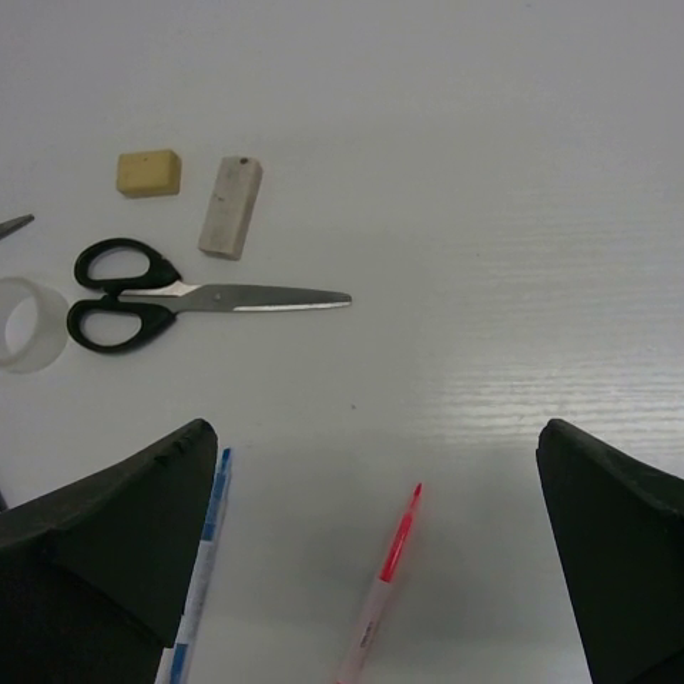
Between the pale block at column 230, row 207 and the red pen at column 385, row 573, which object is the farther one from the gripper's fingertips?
The pale block

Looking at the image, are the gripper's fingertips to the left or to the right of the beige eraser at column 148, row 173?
Right

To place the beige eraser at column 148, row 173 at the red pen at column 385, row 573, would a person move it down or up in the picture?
Down

